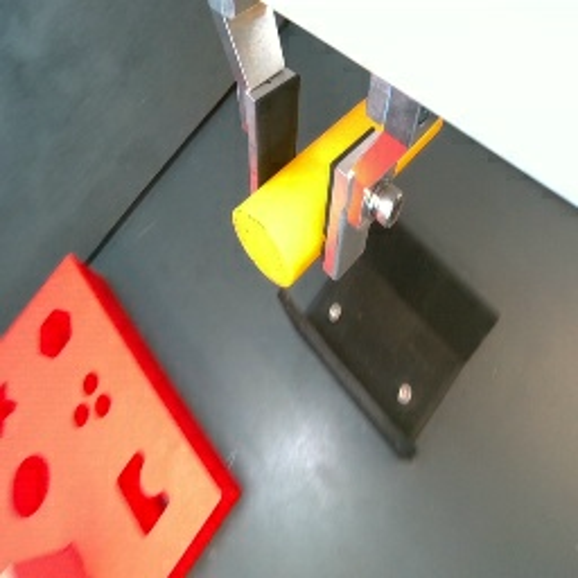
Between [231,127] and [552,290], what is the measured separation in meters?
0.328

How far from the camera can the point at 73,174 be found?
0.362m

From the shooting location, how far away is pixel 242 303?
0.340 metres

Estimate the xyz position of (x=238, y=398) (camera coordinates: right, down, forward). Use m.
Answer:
(-0.039, 0.072, 0.318)

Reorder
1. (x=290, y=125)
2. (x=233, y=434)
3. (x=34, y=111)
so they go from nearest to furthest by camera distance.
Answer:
(x=290, y=125)
(x=233, y=434)
(x=34, y=111)

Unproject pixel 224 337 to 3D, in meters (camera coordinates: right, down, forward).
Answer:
(-0.054, 0.033, 0.335)

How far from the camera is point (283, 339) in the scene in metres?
0.322

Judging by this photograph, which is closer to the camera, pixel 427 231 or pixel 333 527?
pixel 333 527

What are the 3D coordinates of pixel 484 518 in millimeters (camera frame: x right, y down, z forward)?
(148, 125, 256)

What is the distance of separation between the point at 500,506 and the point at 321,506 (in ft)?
0.429

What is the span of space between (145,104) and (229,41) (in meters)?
0.289

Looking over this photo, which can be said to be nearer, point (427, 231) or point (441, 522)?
point (441, 522)

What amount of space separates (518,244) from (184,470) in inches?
12.06

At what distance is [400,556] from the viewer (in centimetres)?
26.2

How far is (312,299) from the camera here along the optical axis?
326 mm

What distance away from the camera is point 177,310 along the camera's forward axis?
35.3cm

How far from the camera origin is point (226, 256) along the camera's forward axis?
1.168 feet

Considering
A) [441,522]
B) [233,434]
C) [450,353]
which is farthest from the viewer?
[233,434]

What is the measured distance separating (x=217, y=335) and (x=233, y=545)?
136mm

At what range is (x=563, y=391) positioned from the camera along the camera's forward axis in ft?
0.872

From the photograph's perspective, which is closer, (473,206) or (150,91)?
(473,206)

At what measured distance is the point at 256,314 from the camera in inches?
13.15

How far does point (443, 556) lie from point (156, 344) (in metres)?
0.279
